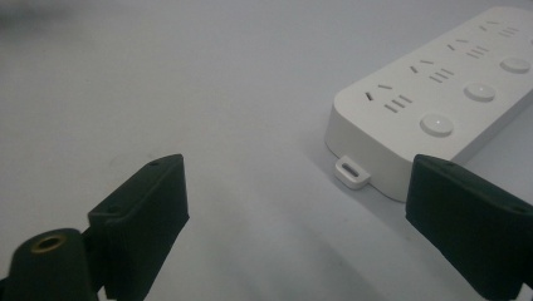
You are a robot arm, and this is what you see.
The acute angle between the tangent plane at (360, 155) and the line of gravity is 6°.
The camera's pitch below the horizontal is 49°.
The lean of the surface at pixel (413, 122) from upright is 90°.
